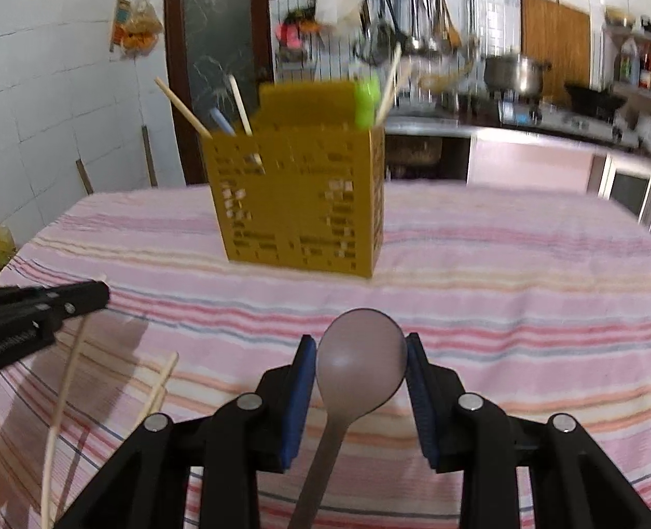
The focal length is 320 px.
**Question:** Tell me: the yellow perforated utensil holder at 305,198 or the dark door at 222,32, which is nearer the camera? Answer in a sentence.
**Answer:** Checking the yellow perforated utensil holder at 305,198 against the dark door at 222,32, the one with less depth is the yellow perforated utensil holder.

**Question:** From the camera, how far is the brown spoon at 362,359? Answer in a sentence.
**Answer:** Relative to the camera, the brown spoon at 362,359 sits at a depth of 11.3 centimetres.

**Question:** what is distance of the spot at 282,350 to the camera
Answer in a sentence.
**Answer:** The z-distance from the camera to the spot at 282,350 is 21.6 centimetres.

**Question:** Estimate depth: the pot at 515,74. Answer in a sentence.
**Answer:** The pot at 515,74 lies at roughly 84.8 centimetres from the camera.

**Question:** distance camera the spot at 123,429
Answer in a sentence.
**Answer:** The image puts the spot at 123,429 at a depth of 16.2 centimetres.

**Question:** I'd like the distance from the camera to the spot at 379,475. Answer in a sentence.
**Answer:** The distance between the lens and the spot at 379,475 is 13.7 centimetres.

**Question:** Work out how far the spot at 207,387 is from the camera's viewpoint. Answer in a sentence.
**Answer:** The z-distance from the camera to the spot at 207,387 is 19.3 centimetres.

